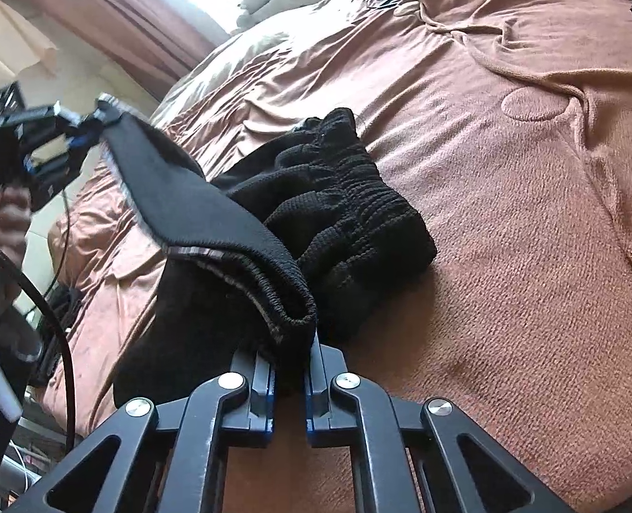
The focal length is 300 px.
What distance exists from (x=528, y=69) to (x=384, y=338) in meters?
0.24

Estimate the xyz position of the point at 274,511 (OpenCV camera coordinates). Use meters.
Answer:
(-0.018, 0.137, 0.125)

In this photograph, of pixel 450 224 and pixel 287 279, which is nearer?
pixel 287 279

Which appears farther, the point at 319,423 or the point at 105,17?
the point at 105,17

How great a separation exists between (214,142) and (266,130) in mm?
201

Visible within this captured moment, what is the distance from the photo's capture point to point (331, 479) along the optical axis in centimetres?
12.3

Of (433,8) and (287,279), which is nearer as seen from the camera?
(287,279)

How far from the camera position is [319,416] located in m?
0.07

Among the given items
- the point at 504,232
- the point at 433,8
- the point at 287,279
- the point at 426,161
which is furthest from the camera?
the point at 433,8

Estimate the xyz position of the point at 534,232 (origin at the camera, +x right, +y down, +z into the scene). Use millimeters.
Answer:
(111, -11, 129)

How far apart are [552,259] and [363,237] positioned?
9.4 cm

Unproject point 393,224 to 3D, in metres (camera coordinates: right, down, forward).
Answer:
(0.034, -0.014, 0.135)

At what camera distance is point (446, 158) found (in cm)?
19.4

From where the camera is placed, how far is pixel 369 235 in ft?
0.45

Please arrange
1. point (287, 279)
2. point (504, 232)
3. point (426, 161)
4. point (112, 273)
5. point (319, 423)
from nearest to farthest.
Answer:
point (319, 423) → point (287, 279) → point (504, 232) → point (426, 161) → point (112, 273)

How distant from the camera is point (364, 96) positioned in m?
0.32

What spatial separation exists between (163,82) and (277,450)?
1.70 meters

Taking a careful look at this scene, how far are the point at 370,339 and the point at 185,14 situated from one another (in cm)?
181.4

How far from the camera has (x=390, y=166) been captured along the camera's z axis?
22.5 cm

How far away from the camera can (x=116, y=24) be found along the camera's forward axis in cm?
100.5

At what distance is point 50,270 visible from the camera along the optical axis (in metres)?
0.94

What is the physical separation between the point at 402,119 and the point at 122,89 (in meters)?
1.69

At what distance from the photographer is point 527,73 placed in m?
0.18
